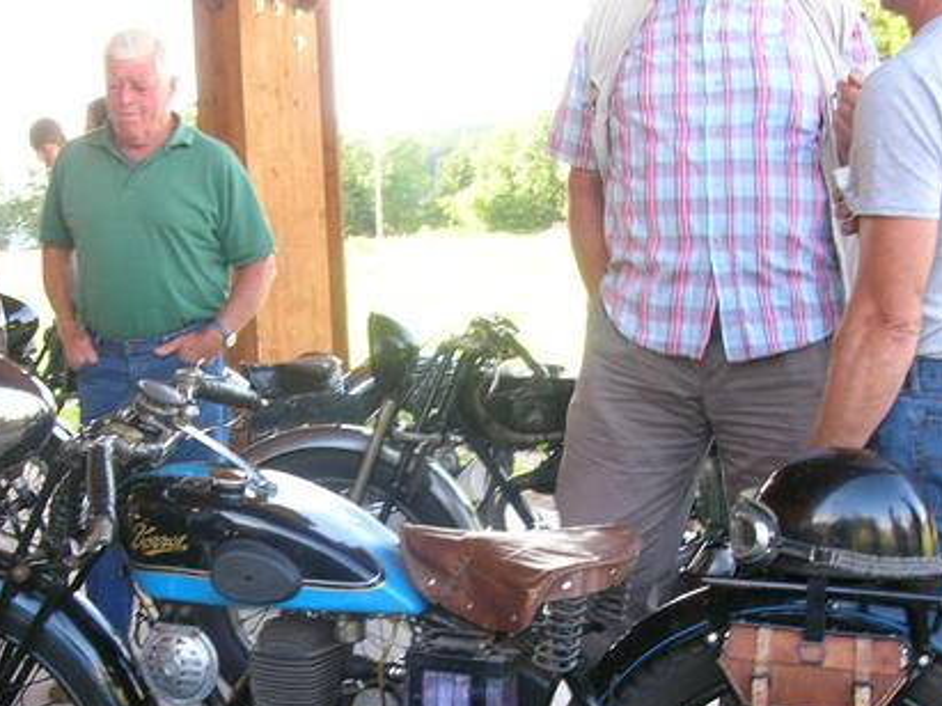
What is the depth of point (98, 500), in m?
2.260
